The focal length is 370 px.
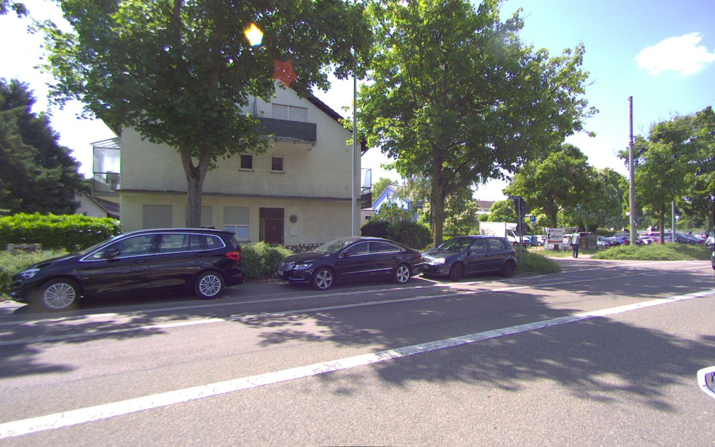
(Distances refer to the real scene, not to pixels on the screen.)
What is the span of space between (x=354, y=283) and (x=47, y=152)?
4344 centimetres

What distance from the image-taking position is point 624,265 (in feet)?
54.6

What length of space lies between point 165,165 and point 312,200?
7419mm

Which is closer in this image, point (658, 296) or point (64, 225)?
point (658, 296)

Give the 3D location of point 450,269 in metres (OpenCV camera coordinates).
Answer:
(3.03, 1.40, 12.35)

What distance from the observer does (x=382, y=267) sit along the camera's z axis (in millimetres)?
11095

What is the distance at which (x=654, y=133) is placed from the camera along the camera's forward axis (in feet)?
90.2

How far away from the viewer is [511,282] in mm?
10803

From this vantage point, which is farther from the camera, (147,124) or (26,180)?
(26,180)

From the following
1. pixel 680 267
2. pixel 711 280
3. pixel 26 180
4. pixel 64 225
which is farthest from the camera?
pixel 26 180

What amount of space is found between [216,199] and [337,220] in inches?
256

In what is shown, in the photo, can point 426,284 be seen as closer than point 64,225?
Yes

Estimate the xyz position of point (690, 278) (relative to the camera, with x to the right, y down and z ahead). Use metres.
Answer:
(10.13, 1.55, 11.24)

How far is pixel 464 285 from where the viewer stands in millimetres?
10218

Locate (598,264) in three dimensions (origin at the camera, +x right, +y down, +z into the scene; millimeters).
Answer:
(11178, 1724, 17211)

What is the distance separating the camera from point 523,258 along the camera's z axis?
15.6 meters

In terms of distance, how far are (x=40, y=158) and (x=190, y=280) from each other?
3960 cm

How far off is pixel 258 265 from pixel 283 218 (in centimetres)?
848

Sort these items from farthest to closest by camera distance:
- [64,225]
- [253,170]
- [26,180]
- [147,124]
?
[26,180], [253,170], [64,225], [147,124]

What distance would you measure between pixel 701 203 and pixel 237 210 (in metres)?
40.5

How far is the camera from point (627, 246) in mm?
24525

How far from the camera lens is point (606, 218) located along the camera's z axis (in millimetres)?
61252

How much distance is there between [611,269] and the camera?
15.0 m
